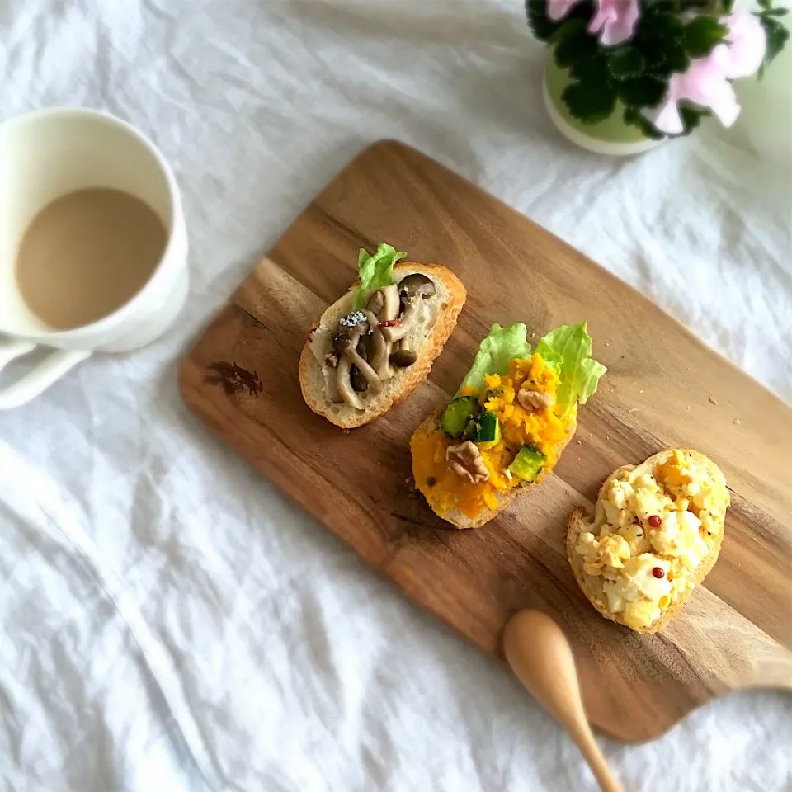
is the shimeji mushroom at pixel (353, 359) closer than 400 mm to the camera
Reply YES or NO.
NO
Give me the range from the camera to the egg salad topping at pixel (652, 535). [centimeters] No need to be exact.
57 cm
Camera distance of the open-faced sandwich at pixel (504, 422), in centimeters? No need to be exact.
58 cm
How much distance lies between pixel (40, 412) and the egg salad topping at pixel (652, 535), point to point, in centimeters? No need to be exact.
32 cm
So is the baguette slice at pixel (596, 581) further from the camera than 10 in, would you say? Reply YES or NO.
YES
